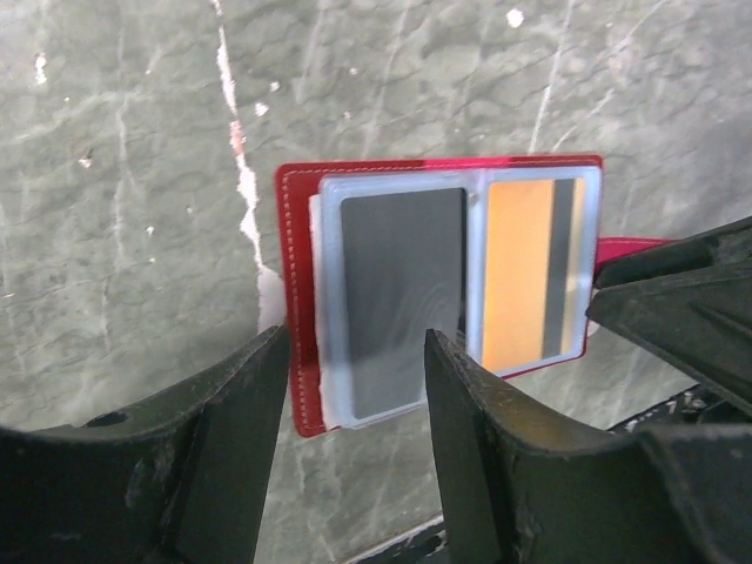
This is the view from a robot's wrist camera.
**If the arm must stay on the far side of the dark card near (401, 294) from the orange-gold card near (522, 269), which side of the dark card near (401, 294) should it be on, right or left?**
left

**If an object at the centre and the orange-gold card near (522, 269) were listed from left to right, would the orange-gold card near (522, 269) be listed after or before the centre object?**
after

